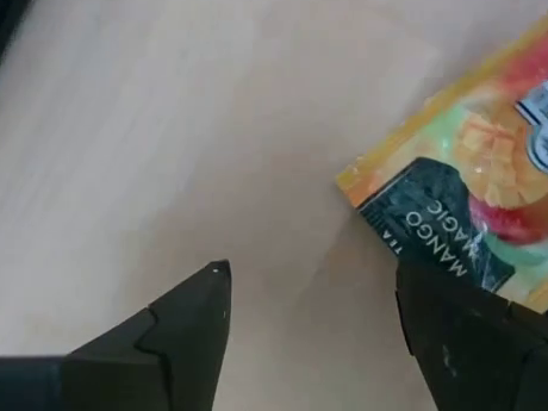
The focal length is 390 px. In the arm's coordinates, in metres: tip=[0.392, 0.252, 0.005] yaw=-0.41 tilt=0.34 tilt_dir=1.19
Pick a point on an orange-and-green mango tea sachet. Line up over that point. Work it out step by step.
Orange-and-green mango tea sachet: at (510, 172)
Going straight down, the gripper lands at: (309, 266)
Error right in the picture ≈ 0.052 m
Error up in the picture ≈ 0.026 m
Picture right, in the arm's axes = (cos(yaw), sin(yaw)) = (cos(-0.41), sin(-0.41)) = (0.917, -0.399)
Picture up, in the arm's axes = (-sin(yaw), cos(yaw)) = (0.399, 0.917)
Move = error right × picture right + error up × picture up = 0.052 × (0.917, -0.399) + 0.026 × (0.399, 0.917) = (0.058, 0.003) m
Target = tip + move = (0.392, 0.252) + (0.058, 0.003) = (0.450, 0.255) m
Distance to move = √(0.058² + 0.003²) = 0.058 m
Lined up to begin with (within 0.02 m)? 0.058 ≥ 0.02, so no
